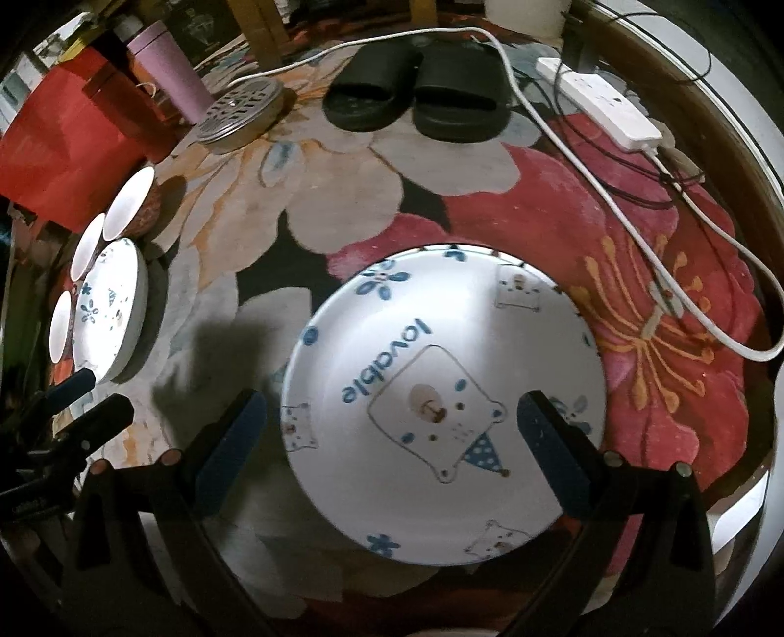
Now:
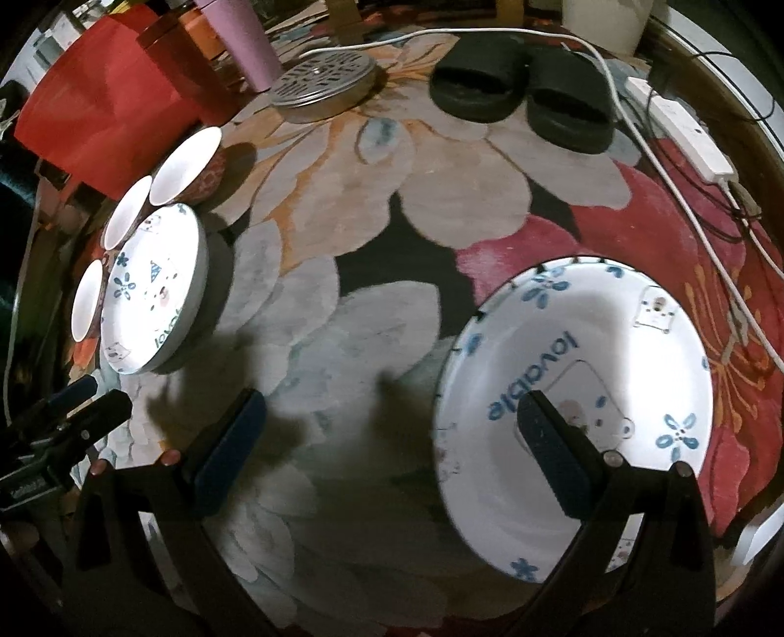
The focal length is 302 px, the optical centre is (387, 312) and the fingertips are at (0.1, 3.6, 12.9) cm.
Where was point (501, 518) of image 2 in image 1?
[356, 491]
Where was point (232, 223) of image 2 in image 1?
[166, 250]
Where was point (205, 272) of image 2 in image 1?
[145, 295]
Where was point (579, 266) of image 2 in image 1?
[414, 256]
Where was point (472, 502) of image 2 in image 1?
[326, 473]
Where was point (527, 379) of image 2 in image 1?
[378, 365]
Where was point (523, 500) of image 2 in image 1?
[382, 476]
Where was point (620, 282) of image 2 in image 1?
[467, 266]
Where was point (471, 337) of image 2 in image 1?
[306, 329]
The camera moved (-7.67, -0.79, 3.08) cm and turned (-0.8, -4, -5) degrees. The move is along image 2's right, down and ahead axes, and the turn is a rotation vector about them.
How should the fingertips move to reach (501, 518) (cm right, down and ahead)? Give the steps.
Same point in image 1: (356, 491)
Lens distortion: too large to triangulate
Depth ≈ 12.9 cm
Right of the camera ≈ 6.3 cm
Down from the camera ≈ 11.4 cm
Offset = (right, down, depth) - fingertips = (6.3, 11.4, 12.9) - (0.1, 3.6, 12.9) = (6.2, 7.8, 0.0) cm
Between the fingers? no
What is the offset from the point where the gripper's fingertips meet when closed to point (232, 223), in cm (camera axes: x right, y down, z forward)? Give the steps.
Same point in image 1: (166, 250)
Lens distortion: too large to triangulate
Depth ≈ 26.7 cm
Right of the camera ≈ -15.7 cm
Down from the camera ≈ -9.0 cm
Offset = (right, down, depth) - fingertips = (-15.7, -9.0, 26.7) - (0.1, 3.6, 12.9) = (-15.8, -12.6, 13.8) cm
Between the fingers? no
